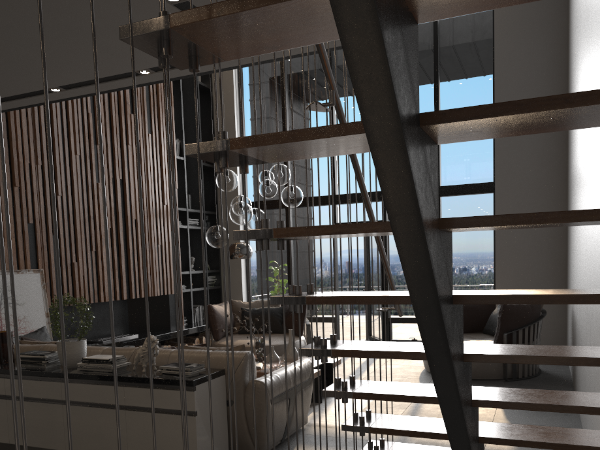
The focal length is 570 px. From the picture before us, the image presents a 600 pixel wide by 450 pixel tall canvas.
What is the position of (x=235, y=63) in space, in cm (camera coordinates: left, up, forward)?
(39, 96, 363)

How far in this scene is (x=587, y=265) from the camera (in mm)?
4183

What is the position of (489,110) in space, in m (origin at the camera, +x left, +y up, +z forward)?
(-0.41, 0.24, 1.28)

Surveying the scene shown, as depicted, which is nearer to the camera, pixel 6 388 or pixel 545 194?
pixel 6 388

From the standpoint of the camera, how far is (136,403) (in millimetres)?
3762

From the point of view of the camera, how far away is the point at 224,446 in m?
3.87

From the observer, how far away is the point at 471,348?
6.75 ft

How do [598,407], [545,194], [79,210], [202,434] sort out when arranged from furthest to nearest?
[545,194]
[79,210]
[202,434]
[598,407]

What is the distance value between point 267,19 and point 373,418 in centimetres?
201

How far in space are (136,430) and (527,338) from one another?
4.60m

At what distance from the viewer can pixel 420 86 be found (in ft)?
30.7

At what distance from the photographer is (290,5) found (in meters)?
1.23

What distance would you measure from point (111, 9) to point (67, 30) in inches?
14.3

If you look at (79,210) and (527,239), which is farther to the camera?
(527,239)

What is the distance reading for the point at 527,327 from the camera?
6.45m

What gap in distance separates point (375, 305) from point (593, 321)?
6220 mm

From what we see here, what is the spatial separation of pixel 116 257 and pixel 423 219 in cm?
680

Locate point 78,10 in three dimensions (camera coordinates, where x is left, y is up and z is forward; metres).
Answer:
(1.04, 0.99, 2.84)

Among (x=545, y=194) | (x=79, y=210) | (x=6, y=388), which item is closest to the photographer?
(x=6, y=388)

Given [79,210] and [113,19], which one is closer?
[113,19]

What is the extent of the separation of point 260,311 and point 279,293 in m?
1.95

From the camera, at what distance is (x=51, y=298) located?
6527 mm

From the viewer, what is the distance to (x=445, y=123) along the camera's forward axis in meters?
1.31
